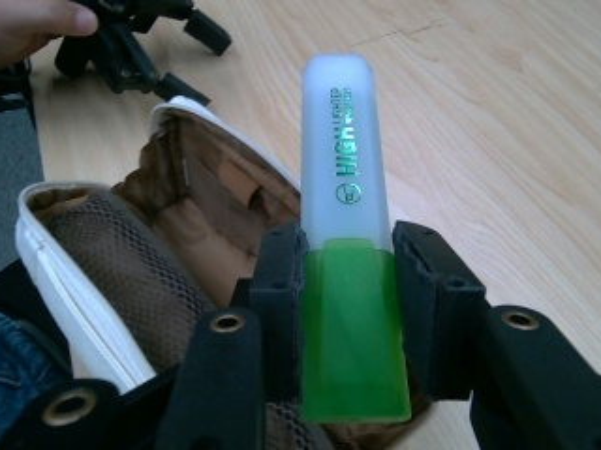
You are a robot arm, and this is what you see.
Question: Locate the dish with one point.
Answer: not in the image

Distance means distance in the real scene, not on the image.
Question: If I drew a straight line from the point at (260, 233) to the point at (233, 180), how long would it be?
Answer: 0.041 meters

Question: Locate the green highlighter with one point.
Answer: (342, 188)

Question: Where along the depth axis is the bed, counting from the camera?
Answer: bed not found

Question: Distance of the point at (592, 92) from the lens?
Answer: 0.353 meters

